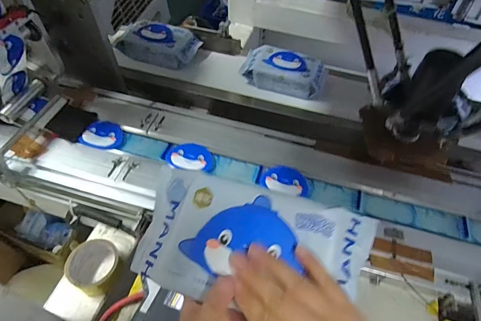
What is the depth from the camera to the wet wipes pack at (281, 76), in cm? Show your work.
Opposite edges: (243, 62), (323, 81)
True span parallel to the image plane: about 21.9 cm
Span in pixels = sqrt((323 - 243)^2 + (81 - 62)^2) = 82 px
Focal length: about 330 px
Depth = focal length * true span / span in pixels = 330 * 21.9 / 82 = 88.1 cm
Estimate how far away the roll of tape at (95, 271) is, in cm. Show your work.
Opposite edges: (109, 240), (83, 292)
True span parallel to the image plane: about 10.7 cm
Span in pixels = sqrt((109 - 83)^2 + (292 - 240)^2) = 58 px
Depth = focal length * true span / span in pixels = 330 * 10.7 / 58 = 60.9 cm
